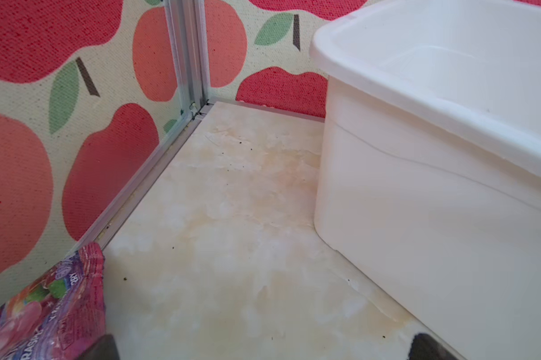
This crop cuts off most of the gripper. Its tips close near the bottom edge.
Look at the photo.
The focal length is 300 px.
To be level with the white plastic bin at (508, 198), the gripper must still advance 3 in.
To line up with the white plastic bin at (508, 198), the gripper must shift right.
